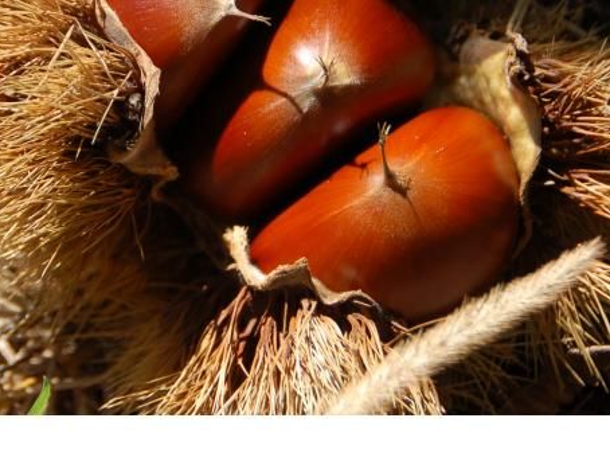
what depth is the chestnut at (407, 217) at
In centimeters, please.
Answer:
18.6 cm
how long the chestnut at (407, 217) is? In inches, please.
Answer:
1.2 in
